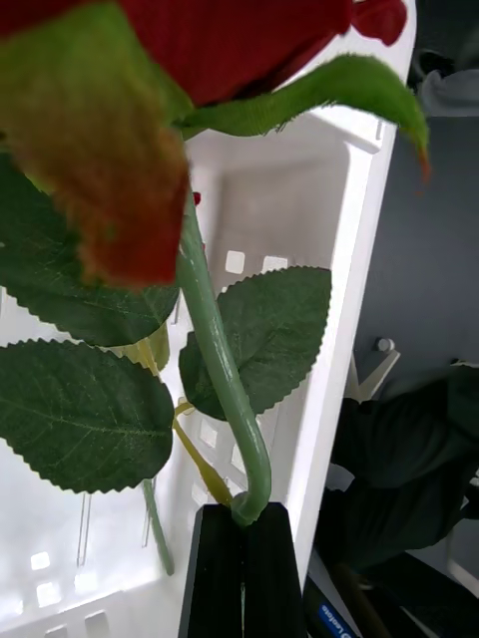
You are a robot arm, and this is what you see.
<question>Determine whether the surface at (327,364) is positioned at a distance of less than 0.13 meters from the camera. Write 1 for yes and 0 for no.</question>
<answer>0</answer>
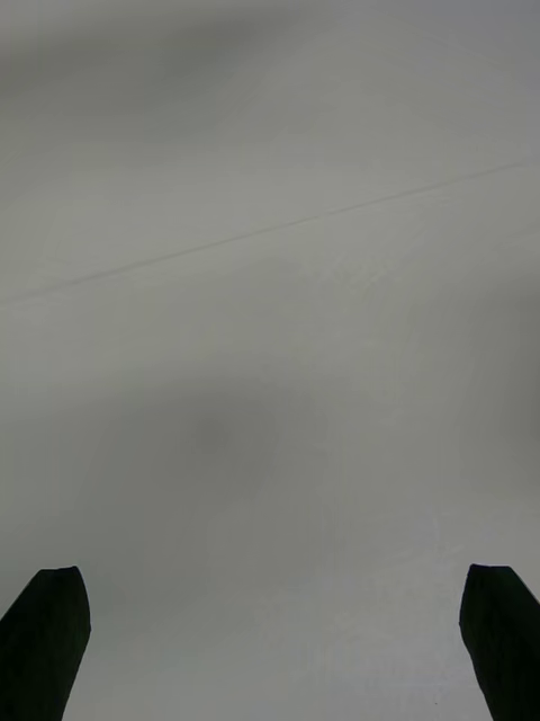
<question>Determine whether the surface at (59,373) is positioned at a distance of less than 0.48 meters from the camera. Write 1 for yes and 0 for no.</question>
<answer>1</answer>
